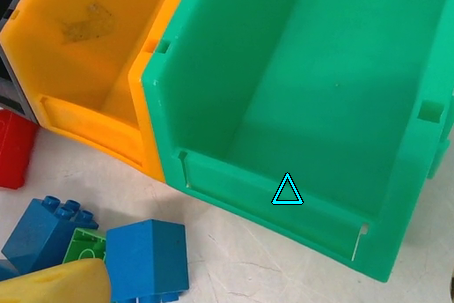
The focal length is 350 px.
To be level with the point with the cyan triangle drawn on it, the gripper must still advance 5.9 centimeters.
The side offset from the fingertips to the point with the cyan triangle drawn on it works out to 0.4 centimeters to the right.
